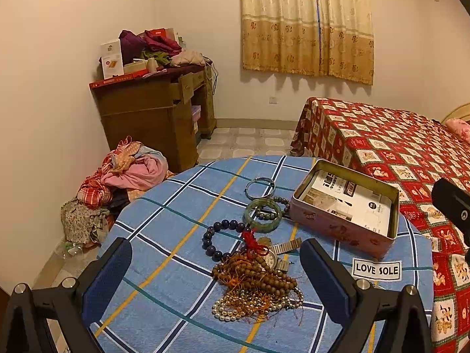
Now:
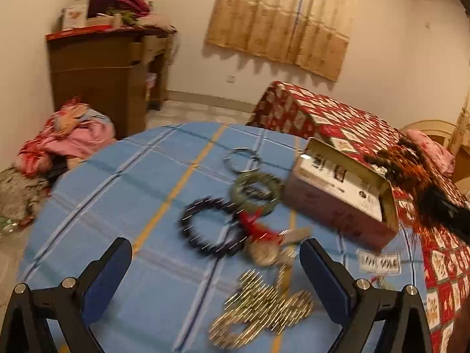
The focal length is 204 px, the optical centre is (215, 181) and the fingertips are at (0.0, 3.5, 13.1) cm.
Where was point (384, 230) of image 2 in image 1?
[380, 240]
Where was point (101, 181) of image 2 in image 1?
[151, 212]
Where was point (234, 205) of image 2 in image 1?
[243, 225]
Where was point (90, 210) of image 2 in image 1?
[141, 233]
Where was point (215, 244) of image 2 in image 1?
[226, 252]
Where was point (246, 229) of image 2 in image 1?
[247, 244]
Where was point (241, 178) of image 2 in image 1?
[252, 203]
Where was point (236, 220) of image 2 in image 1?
[243, 236]
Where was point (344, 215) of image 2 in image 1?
[338, 229]
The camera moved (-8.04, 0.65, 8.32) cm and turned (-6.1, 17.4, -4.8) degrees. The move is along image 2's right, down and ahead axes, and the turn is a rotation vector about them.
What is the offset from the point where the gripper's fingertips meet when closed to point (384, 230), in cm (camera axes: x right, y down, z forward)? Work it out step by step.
Same point in image 1: (380, 240)
Lens distortion: too large to triangulate
Depth ≈ 20.7 cm
Right of the camera ≈ 23.9 cm
Down from the camera ≈ 6.9 cm
From the fingertips = (right, down, depth) − fingertips = (23.9, 6.9, 20.7) − (0.0, 3.5, 13.1) = (23.9, 3.4, 7.6) cm
Would the fingertips close on that exact spot? no
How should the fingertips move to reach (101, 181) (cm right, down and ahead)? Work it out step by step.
Same point in image 1: (151, 212)
Lens distortion: too large to triangulate
Depth ≈ 23.0 cm
Right of the camera ≈ -14.4 cm
Down from the camera ≈ 0.0 cm
From the fingertips = (right, down, depth) − fingertips = (-14.4, 0.0, 23.0) − (0.0, 3.5, 13.1) = (-14.4, -3.5, 9.9) cm
Would the fingertips close on that exact spot? no
